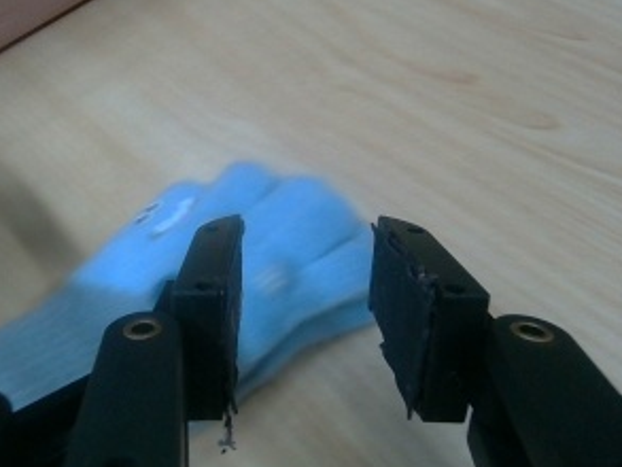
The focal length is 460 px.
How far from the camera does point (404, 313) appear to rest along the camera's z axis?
87 mm

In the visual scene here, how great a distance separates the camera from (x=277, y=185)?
187 mm

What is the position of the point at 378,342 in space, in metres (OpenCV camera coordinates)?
(0.023, 0.038, 0.164)

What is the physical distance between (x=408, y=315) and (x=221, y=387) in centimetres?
3.5

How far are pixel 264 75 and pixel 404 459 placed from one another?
179 mm

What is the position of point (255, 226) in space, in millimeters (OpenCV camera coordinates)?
(-21, -3, 173)

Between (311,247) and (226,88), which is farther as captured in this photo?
(226,88)

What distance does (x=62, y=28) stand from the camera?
24.5cm

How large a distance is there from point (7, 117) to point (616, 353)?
0.27 metres

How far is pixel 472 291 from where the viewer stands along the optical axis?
7.6cm

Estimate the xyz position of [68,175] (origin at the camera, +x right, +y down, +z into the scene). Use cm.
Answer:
(-10.8, -2.6, 19.5)

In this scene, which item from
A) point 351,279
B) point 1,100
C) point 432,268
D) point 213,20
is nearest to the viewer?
point 432,268

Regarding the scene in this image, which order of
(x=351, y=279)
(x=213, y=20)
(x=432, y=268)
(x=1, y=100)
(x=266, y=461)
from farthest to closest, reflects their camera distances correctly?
(x=213, y=20) > (x=1, y=100) > (x=351, y=279) > (x=266, y=461) > (x=432, y=268)

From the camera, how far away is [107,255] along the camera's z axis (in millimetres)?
167

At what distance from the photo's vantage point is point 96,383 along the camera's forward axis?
0.06 m

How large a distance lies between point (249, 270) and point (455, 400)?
0.10 meters

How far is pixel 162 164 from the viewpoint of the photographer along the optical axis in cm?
20.0

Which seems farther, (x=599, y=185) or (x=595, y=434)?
(x=599, y=185)

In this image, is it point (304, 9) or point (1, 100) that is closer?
point (1, 100)

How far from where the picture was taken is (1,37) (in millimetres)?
228

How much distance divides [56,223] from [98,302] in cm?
5.0

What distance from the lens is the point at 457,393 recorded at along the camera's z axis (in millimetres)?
81

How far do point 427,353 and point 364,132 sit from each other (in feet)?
0.49
